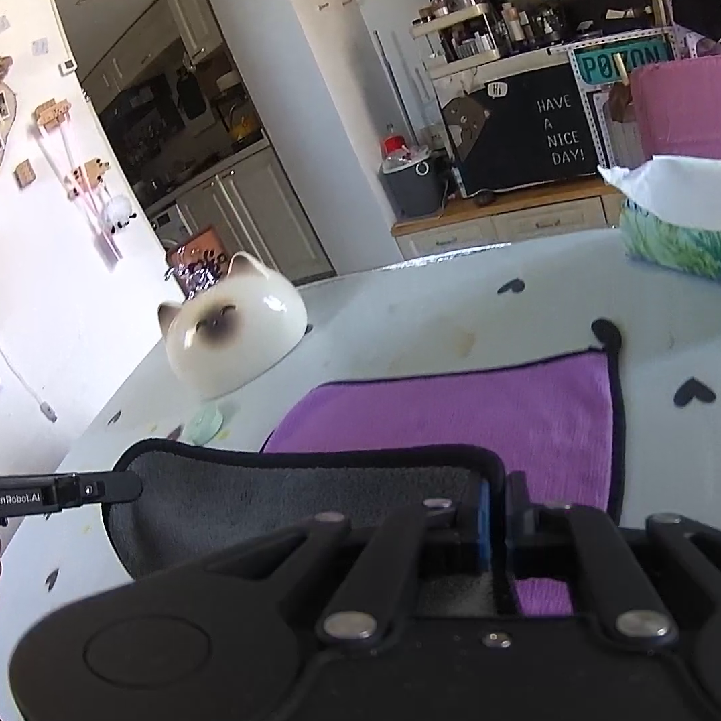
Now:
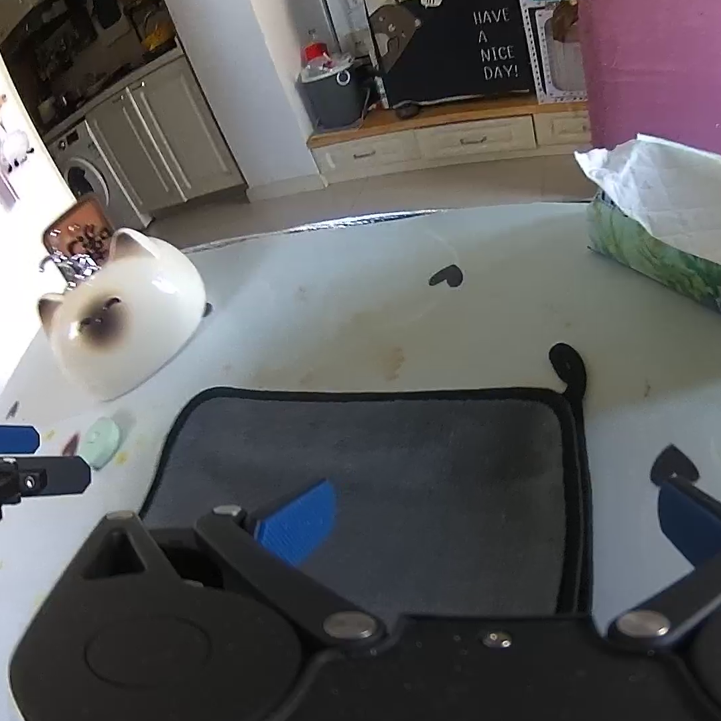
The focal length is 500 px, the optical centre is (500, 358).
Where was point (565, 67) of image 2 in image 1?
[627, 147]
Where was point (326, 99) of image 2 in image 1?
[407, 189]
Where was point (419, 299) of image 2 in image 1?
[488, 304]
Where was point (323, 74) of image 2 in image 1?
[403, 165]
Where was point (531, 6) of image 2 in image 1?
[589, 90]
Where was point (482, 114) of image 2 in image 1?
[553, 198]
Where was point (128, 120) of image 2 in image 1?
[218, 207]
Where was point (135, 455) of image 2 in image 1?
[236, 431]
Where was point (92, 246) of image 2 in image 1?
[211, 268]
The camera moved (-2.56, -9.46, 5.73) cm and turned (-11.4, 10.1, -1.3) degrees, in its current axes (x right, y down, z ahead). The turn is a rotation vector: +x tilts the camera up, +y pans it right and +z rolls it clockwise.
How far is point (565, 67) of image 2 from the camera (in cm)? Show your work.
In image 1: (627, 147)
Lens distortion: too large to triangulate
Estimated depth ~ 153.4 cm
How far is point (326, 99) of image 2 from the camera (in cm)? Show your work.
In image 1: (407, 189)
Lens distortion: too large to triangulate
Estimated depth ~ 180.9 cm
